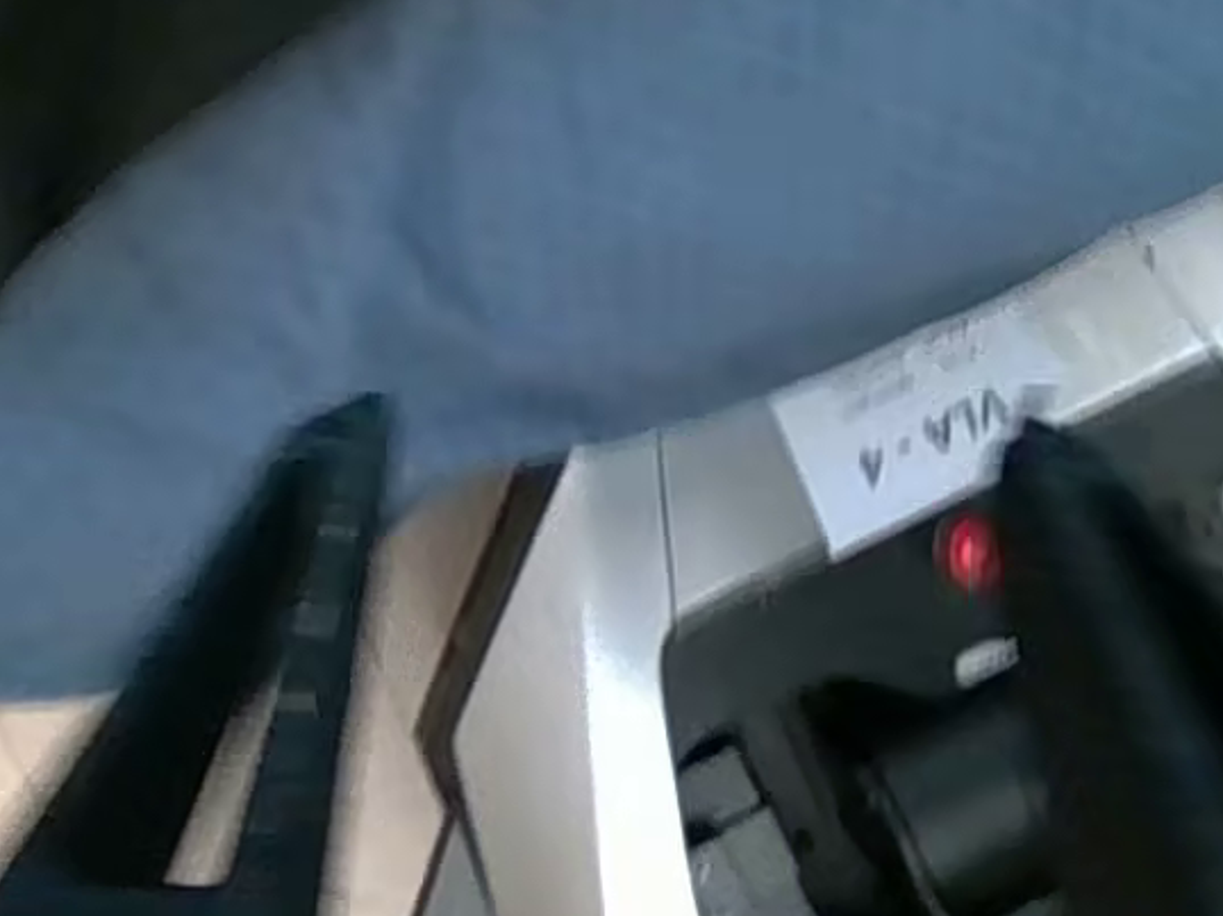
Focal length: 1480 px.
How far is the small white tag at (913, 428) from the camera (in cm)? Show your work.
Physical size ≈ 10.8 cm
Edges: (801, 476), (1060, 366)
Size in the image = √((1060 - 801)² + (476 - 366)²) = 281 px
Depth = focal length × physical size / size in the image = 1480 × 10.8 / 281 = 56.9 cm
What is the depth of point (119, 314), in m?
0.20
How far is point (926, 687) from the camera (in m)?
0.59
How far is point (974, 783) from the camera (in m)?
0.63
